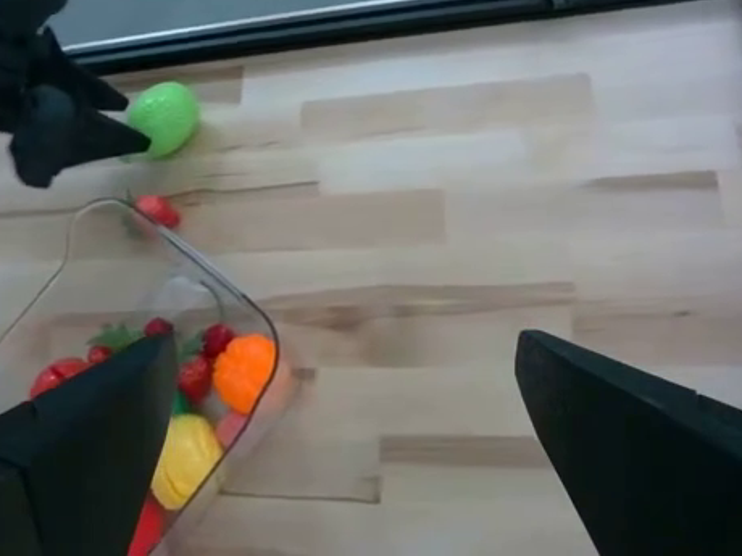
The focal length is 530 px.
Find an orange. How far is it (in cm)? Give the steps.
Location: (244, 365)
Edges: (224, 401), (261, 335)
Size in the image = sqrt((261 - 224)^2 + (401 - 335)^2) = 76 px
Physical size: about 5.0 cm
Distance from the camera = focal length * physical size / size in the image = 530 * 5.0 / 76 = 34.9 cm
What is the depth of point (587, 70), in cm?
39.5
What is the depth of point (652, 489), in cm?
7.3
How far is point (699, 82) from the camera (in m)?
0.373
